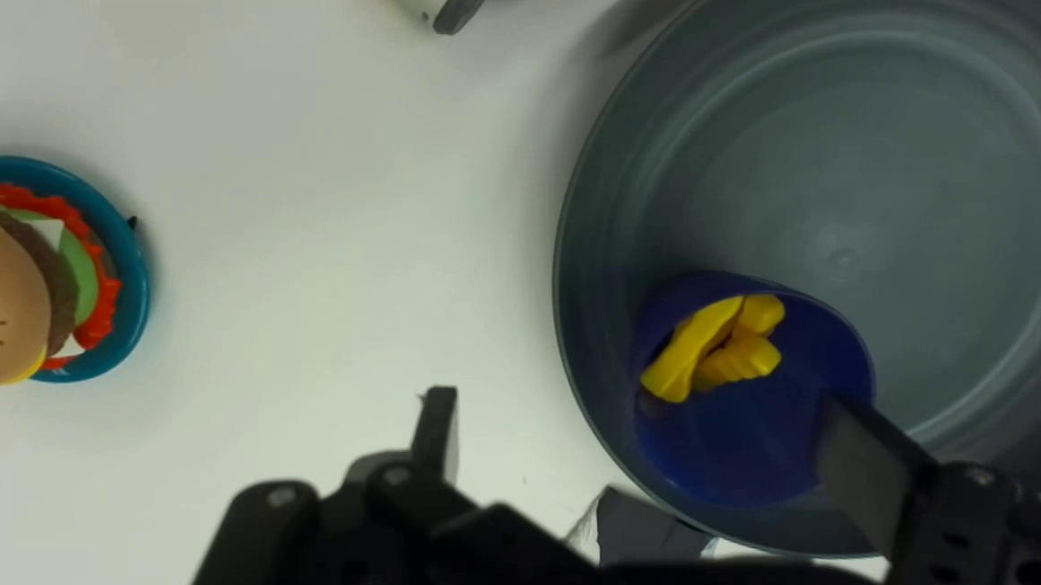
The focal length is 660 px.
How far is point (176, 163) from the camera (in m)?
0.274
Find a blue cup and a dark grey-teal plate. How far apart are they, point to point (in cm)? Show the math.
Blue cup: pixel (728, 441), depth ≈ 24.5 cm
Dark grey-teal plate: pixel (831, 151), depth ≈ 26.7 cm
Difference in the image plane ≈ 12.4 cm
Depth difference = 26.7 − 24.5 = 2.2 cm
Distance = √(difference in the image plane² + depth difference²) = √(12.4² + 2.2²) = 12.6 cm
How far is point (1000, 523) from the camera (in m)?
0.096
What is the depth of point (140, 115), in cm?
26.9
